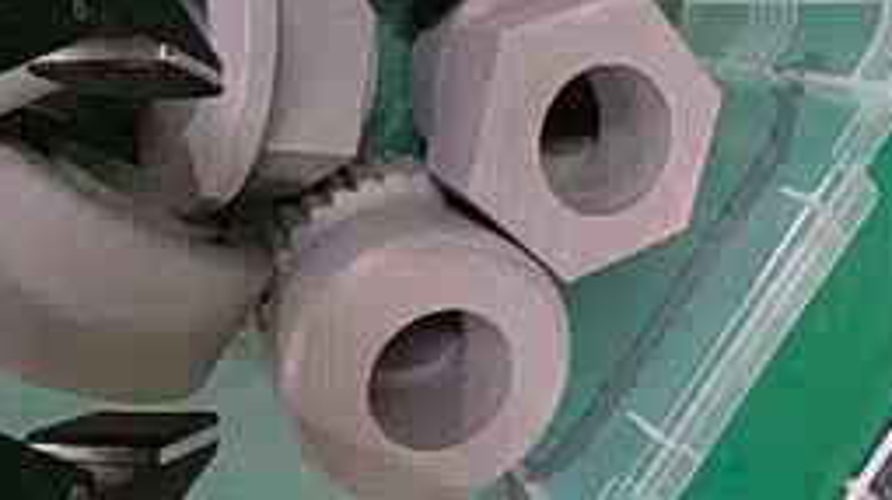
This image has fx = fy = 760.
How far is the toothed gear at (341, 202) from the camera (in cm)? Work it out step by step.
Actual span ≈ 5.9 cm
Edge pixels: (270, 230), (423, 171)
Span in pixels = √((423 - 270)² + (230 - 171)²) = 164 px
Distance from the camera = focal length · actual span / span in pixels = 760 · 5.9 / 164 = 27.3 cm
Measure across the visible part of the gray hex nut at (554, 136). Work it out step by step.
Actual span ≈ 9.7 cm
Edge pixels: (442, 185), (706, 72)
Span in pixels = √((706 - 442)² + (185 - 72)²) = 287 px
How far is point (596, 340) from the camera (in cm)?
29.8
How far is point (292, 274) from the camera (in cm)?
25.2
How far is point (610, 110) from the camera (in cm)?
28.7
